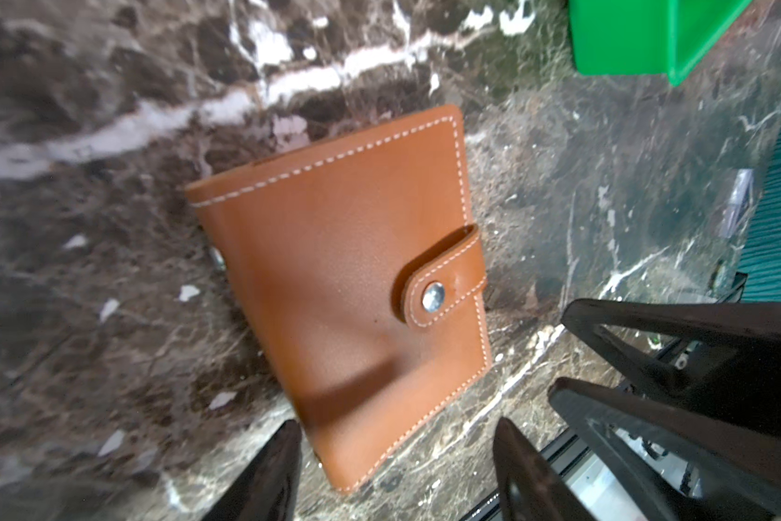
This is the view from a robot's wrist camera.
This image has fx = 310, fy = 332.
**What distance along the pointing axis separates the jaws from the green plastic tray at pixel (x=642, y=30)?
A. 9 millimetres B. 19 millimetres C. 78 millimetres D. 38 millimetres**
C

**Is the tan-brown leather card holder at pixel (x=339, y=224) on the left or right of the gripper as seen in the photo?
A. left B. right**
A

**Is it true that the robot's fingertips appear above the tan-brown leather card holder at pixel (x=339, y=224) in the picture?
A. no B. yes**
A

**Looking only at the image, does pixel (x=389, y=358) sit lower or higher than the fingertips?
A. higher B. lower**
A

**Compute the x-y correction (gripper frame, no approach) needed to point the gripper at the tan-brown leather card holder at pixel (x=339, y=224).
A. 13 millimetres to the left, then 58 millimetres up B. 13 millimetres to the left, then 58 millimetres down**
A

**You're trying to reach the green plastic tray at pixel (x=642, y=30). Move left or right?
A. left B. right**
B

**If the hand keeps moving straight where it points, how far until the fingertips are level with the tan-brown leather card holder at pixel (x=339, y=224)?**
16 millimetres

